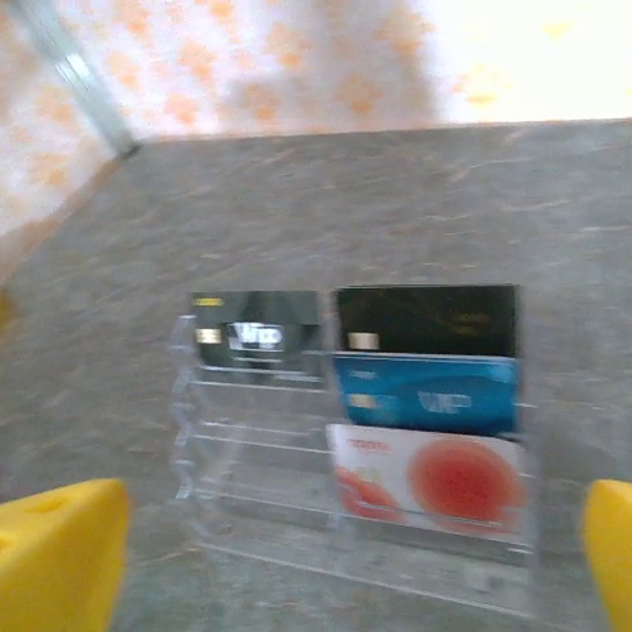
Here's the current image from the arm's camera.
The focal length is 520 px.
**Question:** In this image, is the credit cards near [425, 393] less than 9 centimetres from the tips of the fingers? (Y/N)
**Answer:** N

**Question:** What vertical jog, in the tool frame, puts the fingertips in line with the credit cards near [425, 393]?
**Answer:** 6.7 centimetres down

